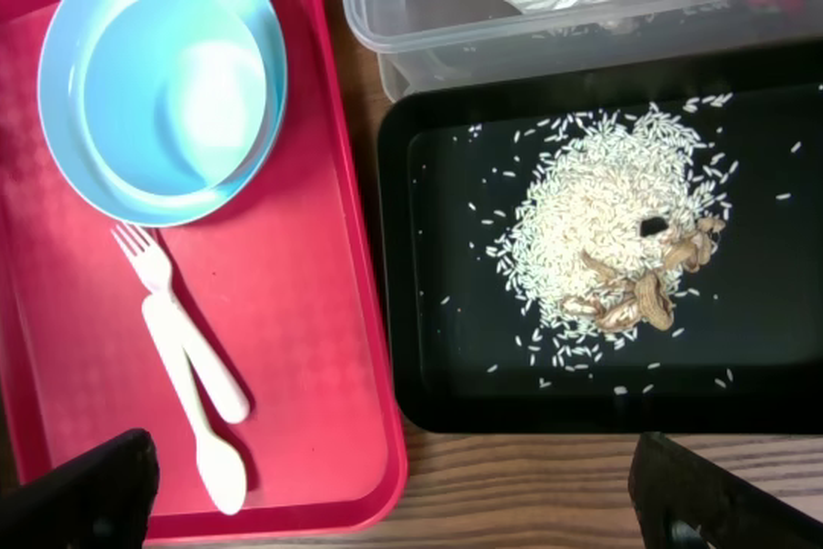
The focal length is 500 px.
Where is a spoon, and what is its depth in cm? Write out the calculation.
Position in the image: (220, 459)
Endpoints: (146, 299), (239, 509)
Span in pixels = √((239 − 146)² + (509 − 299)²) = 230 px
True span ≈ 15.7 cm
Distance from the camera = focal length × true span / span in pixels = 500 × 15.7 / 230 = 34.1 cm
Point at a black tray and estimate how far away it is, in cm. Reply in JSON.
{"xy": [796, 266], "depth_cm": 26.2}
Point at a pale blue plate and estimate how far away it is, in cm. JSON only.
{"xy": [121, 121], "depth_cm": 32.7}
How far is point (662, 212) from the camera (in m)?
0.271
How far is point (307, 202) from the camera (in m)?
0.321
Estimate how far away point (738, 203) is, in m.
0.266
